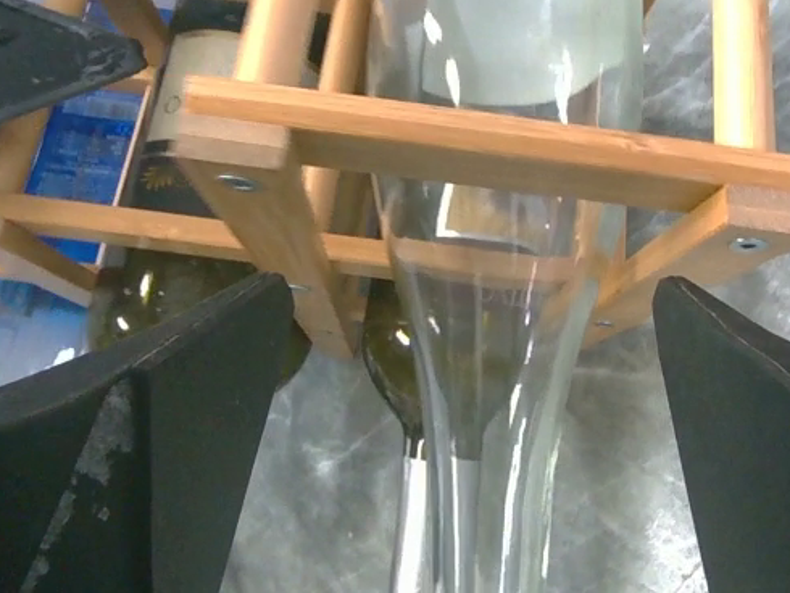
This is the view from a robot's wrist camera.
TCP lateral offset to the dark labelled bottle located at (152, 282) (cm) = 12 left
tool tip to the dark labelled bottle located at (152, 282) along axis (cm) = 6
fingers to the light wooden wine rack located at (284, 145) forward along the gripper's axis (cm) = 1
left/right shift for the light wooden wine rack (cm) = 3 left
